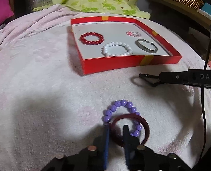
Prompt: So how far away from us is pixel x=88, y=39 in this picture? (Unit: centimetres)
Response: 24.9 centimetres.

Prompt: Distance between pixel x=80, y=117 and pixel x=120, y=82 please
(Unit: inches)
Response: 3.5 inches.

